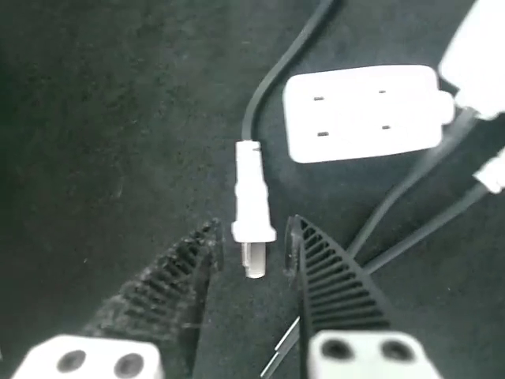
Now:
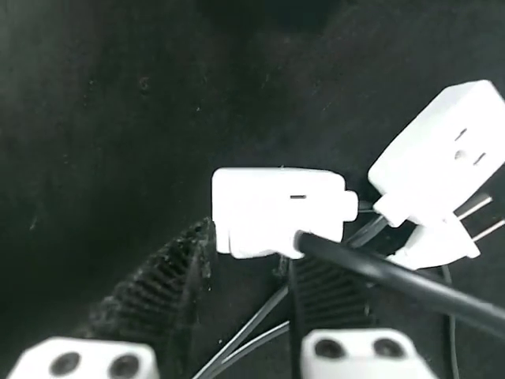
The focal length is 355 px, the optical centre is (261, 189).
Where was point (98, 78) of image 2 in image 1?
[149, 38]
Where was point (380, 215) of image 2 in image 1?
[463, 110]
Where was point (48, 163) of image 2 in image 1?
[120, 133]
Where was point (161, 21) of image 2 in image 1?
out of view
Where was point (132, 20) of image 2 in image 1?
out of view
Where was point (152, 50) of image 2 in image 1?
out of view
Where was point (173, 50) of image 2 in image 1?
out of view
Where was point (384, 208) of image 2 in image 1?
[468, 97]
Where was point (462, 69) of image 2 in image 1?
out of view
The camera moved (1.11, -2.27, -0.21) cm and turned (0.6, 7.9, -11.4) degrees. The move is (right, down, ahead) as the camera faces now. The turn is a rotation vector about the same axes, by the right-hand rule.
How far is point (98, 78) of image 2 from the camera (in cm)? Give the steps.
In image 1: (149, 38)
Lens distortion: small
With the camera's turn undone = (149, 38) rotated by (-0.6, -7.9, 11.4) degrees = (127, 10)
Disparity in y = 10 - 78 = -68 px
Pixels from centre = 10 - 189 = -179 px
Depth = (focal length × move down - pixels from centre × move ahead) / disparity = (355 × (-2.27) - (-179) × (-0.21)) / (-68) = (-805.85 - 37.59) / (-68) = -843.44 / (-68) = 12.4 cm
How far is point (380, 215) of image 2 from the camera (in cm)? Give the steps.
In image 1: (463, 110)
Lens distortion: small
With the camera's turn undone = (463, 110) rotated by (-0.6, -7.9, 11.4) degrees = (413, 153)
Disparity in y = 153 - 215 = -62 px
Pixels from centre = 153 - 189 = -36 px
Depth = (focal length × move down - pixels from centre × move ahead) / disparity = (355 × (-2.27) - (-36) × (-0.21)) / (-62) = (-805.85 - 7.56) / (-62) = -813.41 / (-62) = 13.1 cm
